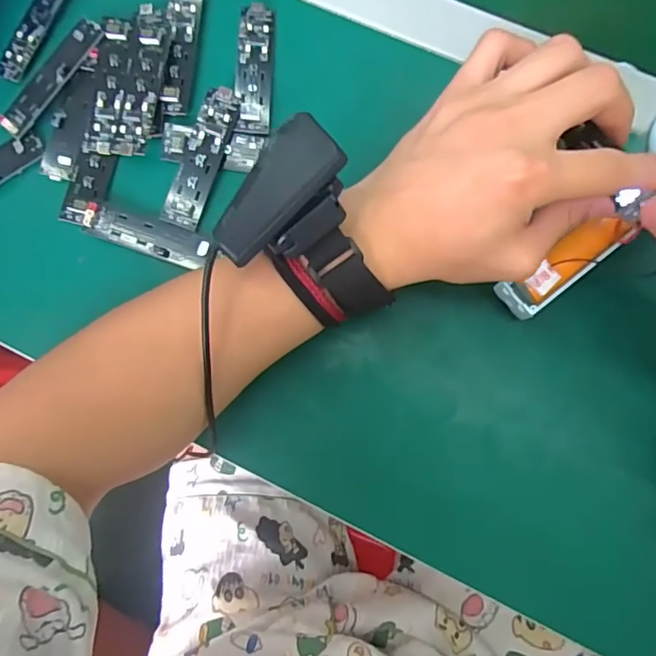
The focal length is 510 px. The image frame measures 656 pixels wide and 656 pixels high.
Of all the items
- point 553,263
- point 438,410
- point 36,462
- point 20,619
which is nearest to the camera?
point 20,619

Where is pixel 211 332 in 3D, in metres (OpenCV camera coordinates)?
(-0.058, 0.002, 0.255)

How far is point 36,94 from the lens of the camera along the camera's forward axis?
34.8cm

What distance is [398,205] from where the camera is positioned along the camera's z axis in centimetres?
25.5

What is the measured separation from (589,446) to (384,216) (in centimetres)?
18.4

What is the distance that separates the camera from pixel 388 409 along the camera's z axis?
1.053 ft

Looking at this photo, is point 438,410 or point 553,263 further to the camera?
point 438,410

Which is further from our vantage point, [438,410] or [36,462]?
[438,410]

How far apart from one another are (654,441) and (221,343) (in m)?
0.26

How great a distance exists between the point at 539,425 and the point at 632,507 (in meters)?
0.07

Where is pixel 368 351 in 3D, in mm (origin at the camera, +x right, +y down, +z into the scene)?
(25, 14, 316)

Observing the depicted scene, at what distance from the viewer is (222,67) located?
0.34 metres

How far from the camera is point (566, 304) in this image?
1.018 ft

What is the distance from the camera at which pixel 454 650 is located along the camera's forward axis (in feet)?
1.37

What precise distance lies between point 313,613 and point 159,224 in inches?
13.42

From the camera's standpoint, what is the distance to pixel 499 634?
425 mm

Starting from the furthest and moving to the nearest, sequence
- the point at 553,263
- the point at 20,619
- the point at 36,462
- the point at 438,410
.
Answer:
the point at 438,410 → the point at 553,263 → the point at 36,462 → the point at 20,619

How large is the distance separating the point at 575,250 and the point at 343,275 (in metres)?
0.14

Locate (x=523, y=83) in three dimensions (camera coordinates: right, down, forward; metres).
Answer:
(0.088, -0.110, 0.232)

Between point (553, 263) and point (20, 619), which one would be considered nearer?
point (20, 619)

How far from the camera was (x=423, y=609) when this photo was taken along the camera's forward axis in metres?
0.43

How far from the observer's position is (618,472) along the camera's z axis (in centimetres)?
30.0

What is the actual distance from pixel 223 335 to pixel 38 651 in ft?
0.49
